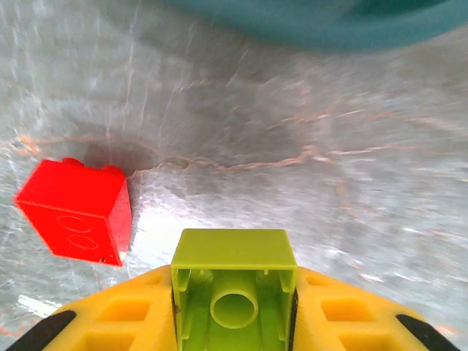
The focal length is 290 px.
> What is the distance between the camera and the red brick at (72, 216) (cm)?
10.2
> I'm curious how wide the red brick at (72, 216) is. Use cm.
4.4
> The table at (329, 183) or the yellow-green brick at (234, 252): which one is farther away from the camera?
table
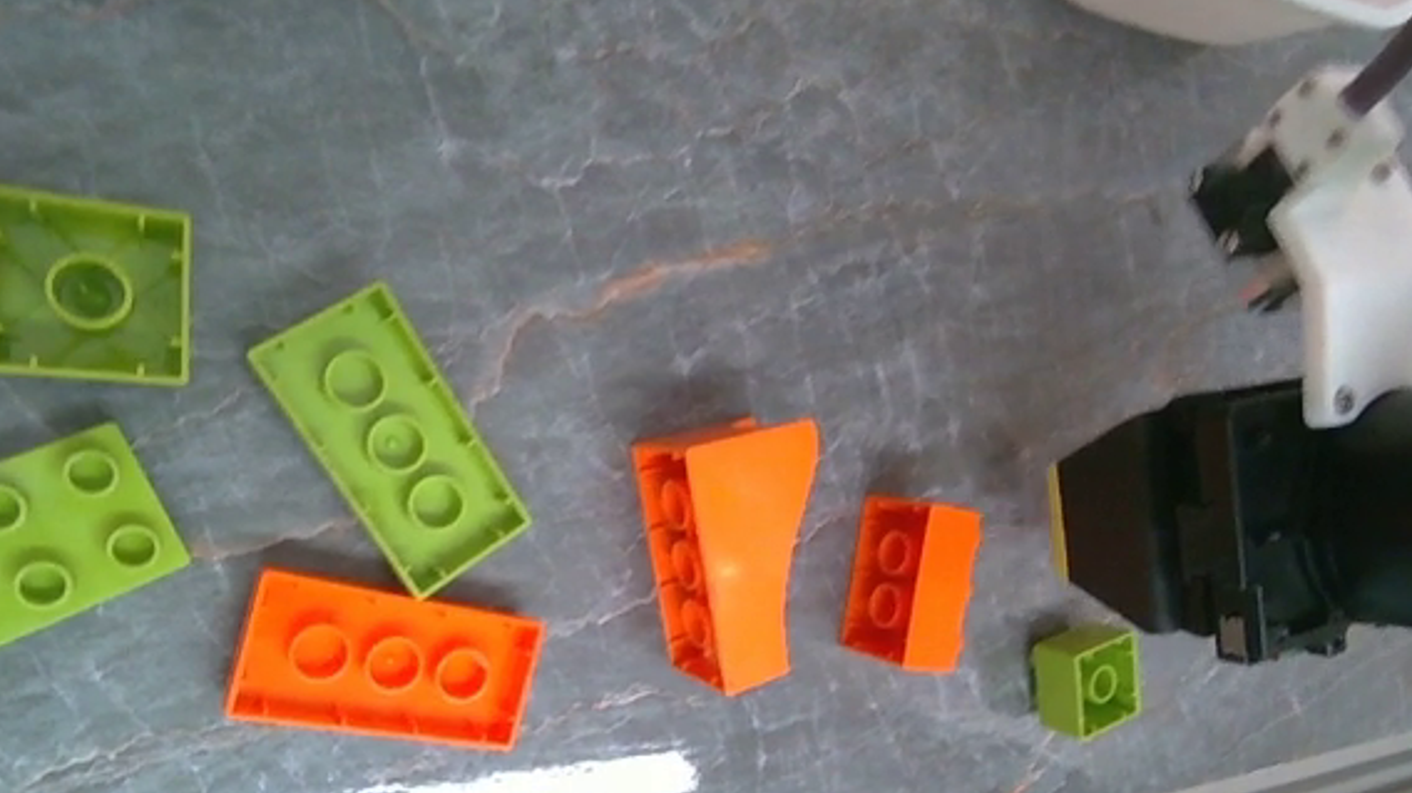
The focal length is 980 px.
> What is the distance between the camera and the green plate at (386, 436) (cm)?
21.7
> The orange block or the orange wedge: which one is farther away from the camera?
orange block
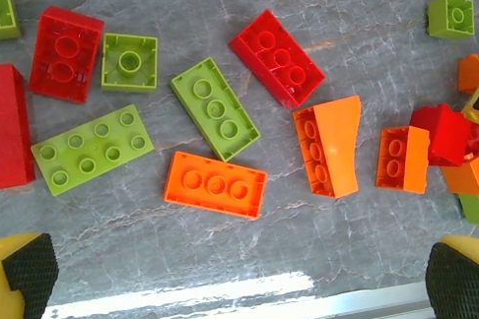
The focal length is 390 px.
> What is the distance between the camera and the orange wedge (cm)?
25.9
